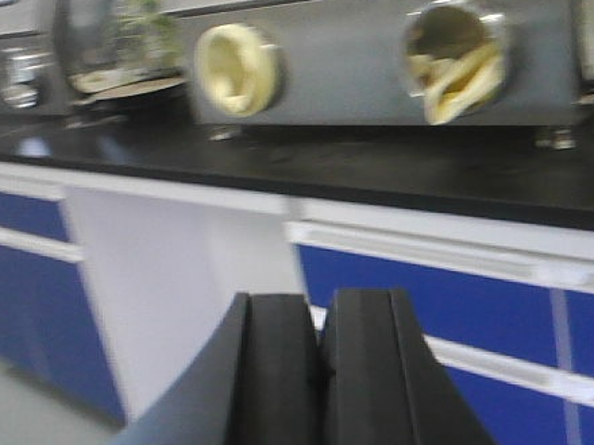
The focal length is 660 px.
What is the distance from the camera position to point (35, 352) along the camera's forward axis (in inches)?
72.18

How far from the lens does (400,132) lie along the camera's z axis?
1.015 m

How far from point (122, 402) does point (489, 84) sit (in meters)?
1.185

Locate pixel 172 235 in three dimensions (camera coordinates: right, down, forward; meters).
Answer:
(-0.264, 0.026, 1.434)

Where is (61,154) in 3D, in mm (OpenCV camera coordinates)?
(-459, -134, 1317)

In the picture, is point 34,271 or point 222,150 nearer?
point 222,150

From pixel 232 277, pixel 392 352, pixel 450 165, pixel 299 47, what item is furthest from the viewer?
pixel 232 277

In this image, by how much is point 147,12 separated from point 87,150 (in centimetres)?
49.5

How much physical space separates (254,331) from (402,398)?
0.095ft

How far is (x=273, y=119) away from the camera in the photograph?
3.554ft

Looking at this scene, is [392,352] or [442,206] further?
[442,206]

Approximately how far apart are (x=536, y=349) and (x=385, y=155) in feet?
1.050

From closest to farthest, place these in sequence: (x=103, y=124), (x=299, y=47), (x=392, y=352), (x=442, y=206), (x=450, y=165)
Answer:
(x=392, y=352), (x=442, y=206), (x=450, y=165), (x=299, y=47), (x=103, y=124)

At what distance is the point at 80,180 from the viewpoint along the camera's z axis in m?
1.274

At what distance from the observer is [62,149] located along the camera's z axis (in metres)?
1.368

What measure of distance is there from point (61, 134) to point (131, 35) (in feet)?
1.000

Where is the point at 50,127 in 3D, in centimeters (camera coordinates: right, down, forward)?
(-59.1, -23.0, 161.8)

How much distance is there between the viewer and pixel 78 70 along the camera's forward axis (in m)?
1.551

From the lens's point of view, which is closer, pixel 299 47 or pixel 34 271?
pixel 299 47

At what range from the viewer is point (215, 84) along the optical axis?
43.25 inches

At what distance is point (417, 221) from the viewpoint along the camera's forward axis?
792 millimetres

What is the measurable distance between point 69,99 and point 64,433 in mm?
853

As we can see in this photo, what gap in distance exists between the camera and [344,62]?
0.946m
